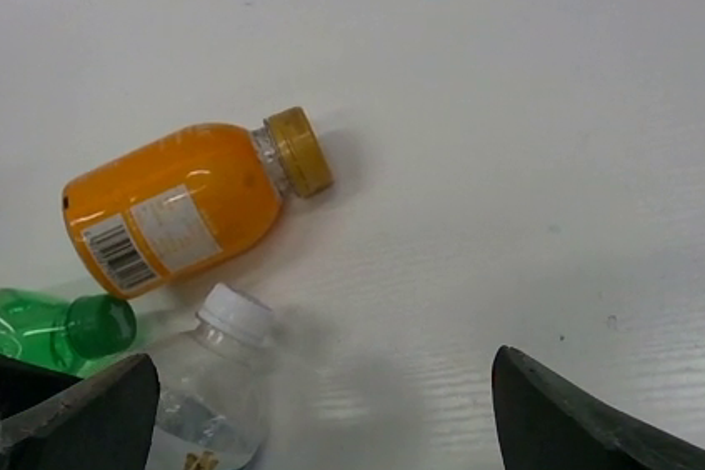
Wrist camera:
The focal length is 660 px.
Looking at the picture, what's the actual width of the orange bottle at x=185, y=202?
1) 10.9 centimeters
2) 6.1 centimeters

2)

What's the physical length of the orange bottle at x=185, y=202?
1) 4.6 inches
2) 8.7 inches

1)

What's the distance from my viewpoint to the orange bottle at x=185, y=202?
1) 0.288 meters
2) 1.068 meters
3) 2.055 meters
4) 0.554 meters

1)

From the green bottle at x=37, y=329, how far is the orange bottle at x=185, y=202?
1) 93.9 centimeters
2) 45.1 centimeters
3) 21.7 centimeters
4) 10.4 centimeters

4)

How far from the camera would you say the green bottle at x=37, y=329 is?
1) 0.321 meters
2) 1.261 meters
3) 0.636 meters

1)

